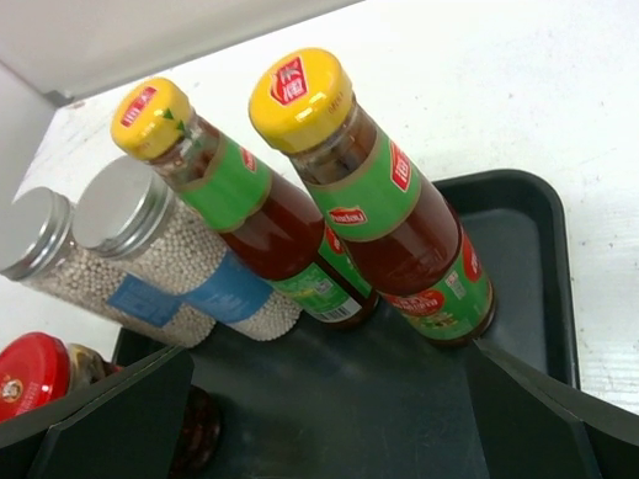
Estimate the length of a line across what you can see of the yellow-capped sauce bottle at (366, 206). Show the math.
Physical size ≈ 3.9 cm
Edges: (334, 230), (416, 170)
Apparent size = √((416 − 334)² + (230 − 170)²) = 102 px
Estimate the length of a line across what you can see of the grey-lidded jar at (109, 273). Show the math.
Physical size ≈ 15.4 cm
Edges: (2, 220), (212, 325)
Apparent size = √((212 − 2)² + (325 − 220)²) = 235 px
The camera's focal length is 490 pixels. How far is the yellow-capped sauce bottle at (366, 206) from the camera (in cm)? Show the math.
Distance = focal length × physical size / apparent size = 490 × 3.9 / 102 = 18.7 cm
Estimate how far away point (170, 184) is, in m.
0.209
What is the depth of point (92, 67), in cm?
68.2
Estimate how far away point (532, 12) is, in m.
0.370
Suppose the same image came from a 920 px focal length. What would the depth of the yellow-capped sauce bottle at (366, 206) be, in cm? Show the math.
Distance = focal length × physical size / apparent size = 920 × 3.9 / 102 = 35.2 cm
